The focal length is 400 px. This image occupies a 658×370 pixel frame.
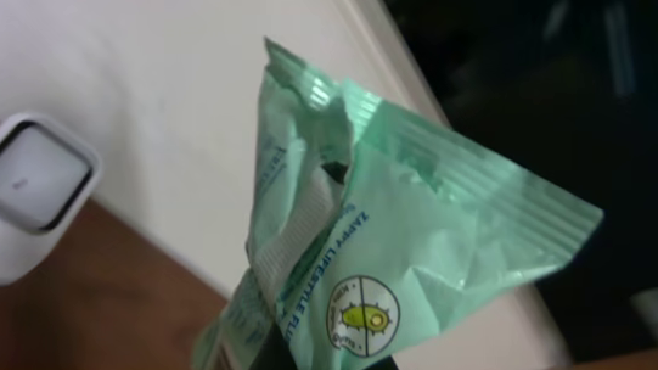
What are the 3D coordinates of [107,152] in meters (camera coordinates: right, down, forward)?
(-0.237, -0.035, 0.414)

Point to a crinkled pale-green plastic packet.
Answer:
[399, 239]

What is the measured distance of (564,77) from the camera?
0.458 m

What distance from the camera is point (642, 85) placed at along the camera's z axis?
1.521 feet

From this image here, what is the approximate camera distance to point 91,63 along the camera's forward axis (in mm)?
352

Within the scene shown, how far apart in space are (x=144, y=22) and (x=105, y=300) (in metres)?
0.290

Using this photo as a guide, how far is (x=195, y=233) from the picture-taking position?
49.9 centimetres

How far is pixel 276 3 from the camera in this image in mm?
322

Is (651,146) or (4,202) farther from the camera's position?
(651,146)

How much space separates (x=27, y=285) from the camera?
35.6cm

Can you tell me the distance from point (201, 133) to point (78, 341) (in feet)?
0.782

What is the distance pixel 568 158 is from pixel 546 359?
424 mm

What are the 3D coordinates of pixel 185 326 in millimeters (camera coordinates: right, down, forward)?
(-185, 182, 497)

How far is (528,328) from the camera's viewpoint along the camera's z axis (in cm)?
67.1

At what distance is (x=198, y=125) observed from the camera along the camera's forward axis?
39.4 cm

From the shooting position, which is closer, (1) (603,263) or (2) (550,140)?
(2) (550,140)

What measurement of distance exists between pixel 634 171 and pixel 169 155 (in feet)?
1.919

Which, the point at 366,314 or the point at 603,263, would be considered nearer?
the point at 366,314
